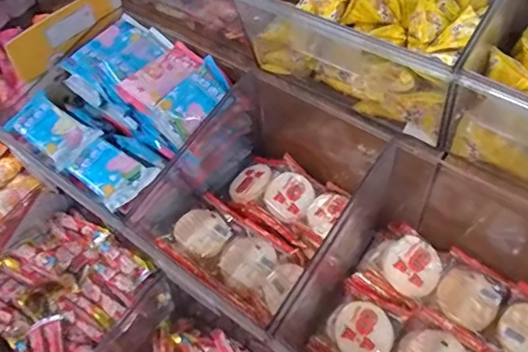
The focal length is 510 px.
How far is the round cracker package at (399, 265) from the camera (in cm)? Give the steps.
Edges: (371, 245), (435, 288)
Physical size ≈ 10.7 cm
Size in the image = √((435 − 371)² + (288 − 245)²) = 77 px
Depth = focal length × physical size / size in the image = 510 × 10.7 / 77 = 70.9 cm
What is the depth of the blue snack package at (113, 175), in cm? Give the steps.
Edges: (87, 147), (139, 193)
Physical size ≈ 9.5 cm
Size in the image = √((139 − 87)² + (193 − 147)²) = 69 px
Depth = focal length × physical size / size in the image = 510 × 9.5 / 69 = 70.2 cm
